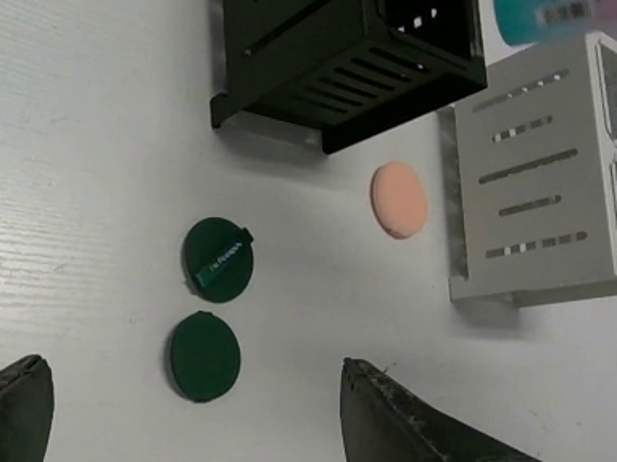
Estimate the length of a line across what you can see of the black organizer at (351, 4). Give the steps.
True span ≈ 15.0 cm
Edges: (224, 30), (479, 30)
Span in the image = 479 - 224 = 255 px
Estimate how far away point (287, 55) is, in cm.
35.0
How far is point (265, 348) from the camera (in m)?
0.409
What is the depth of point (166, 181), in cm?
38.2
